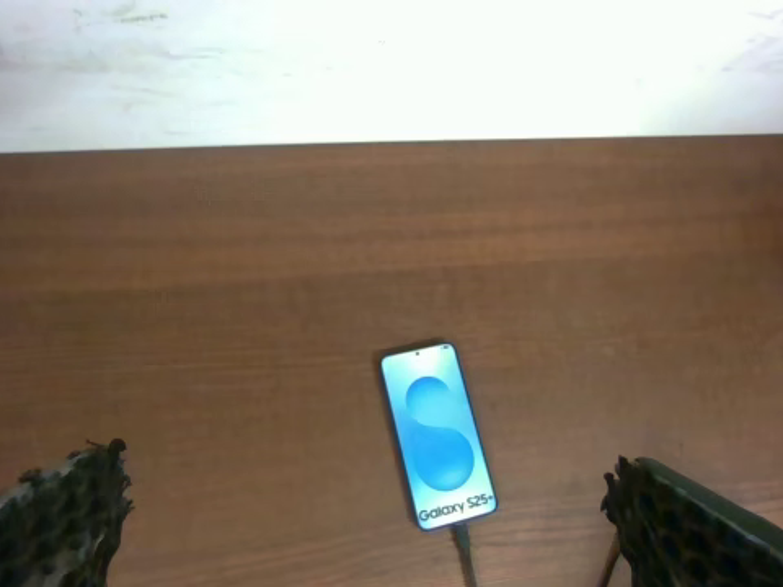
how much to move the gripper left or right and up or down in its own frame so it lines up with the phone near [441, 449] 6 cm to the right, 27 cm down
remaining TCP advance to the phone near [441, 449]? ~30 cm
